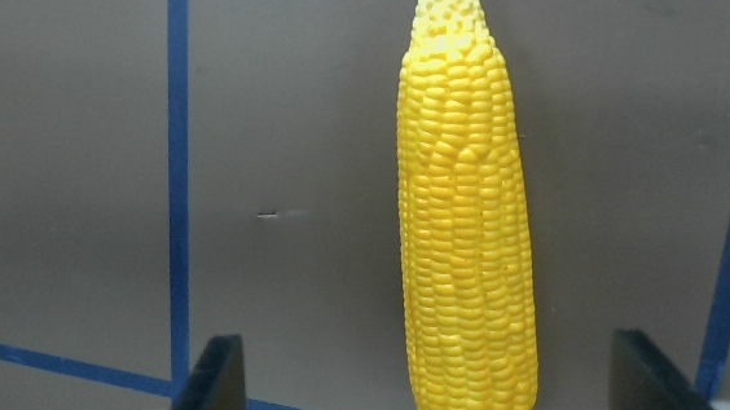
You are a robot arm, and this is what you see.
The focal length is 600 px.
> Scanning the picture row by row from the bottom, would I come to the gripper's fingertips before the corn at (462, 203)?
Yep.
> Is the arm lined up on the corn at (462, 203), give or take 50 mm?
Yep.
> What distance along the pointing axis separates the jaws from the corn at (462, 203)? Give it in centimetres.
Approx. 4.9 cm.
